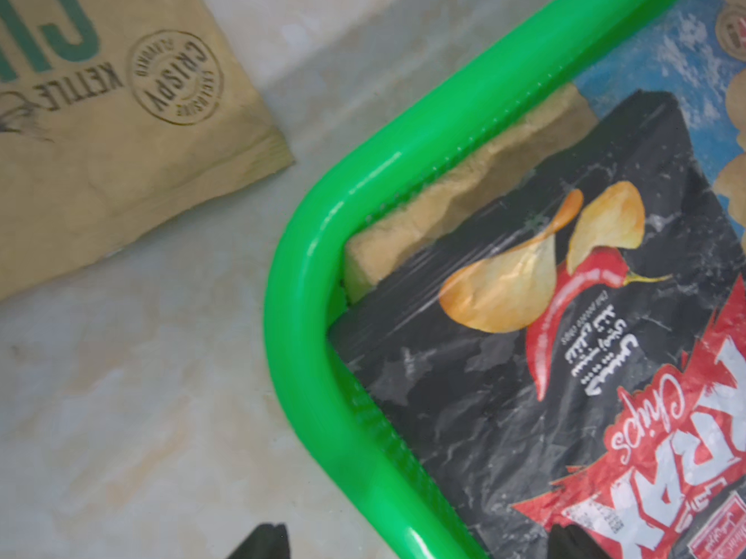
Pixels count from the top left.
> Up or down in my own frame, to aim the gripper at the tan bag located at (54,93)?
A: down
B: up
B
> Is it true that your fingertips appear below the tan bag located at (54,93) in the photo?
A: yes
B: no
A
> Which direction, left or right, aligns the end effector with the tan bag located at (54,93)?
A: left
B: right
A
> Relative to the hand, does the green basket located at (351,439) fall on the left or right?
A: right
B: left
B
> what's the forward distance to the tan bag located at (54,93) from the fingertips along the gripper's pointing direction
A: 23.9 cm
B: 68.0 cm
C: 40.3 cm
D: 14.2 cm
D
